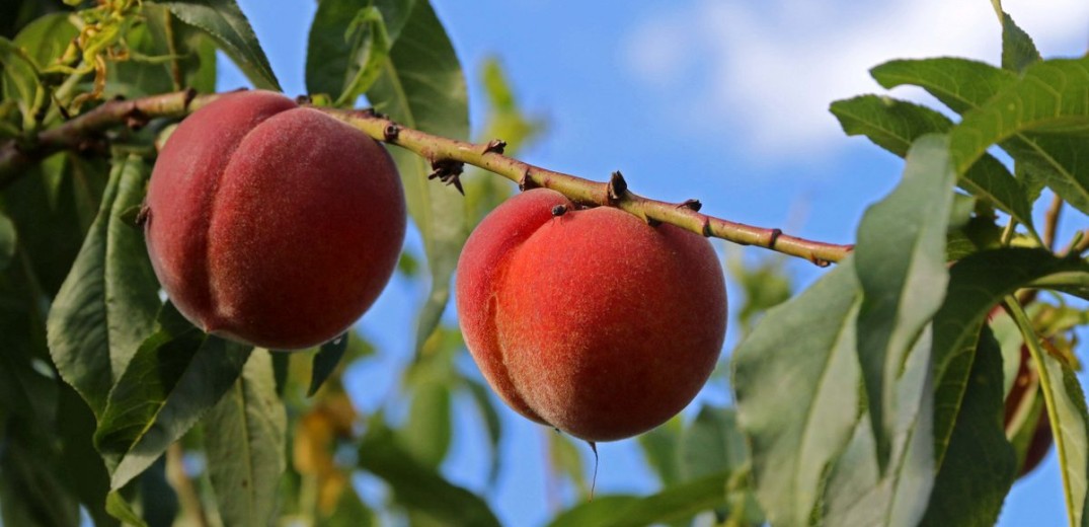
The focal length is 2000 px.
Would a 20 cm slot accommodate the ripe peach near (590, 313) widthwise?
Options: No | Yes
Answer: Yes
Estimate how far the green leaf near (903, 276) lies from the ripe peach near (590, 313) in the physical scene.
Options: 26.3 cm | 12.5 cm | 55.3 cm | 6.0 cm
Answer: 12.5 cm
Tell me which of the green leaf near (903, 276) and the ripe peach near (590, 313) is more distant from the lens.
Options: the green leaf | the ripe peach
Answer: the ripe peach
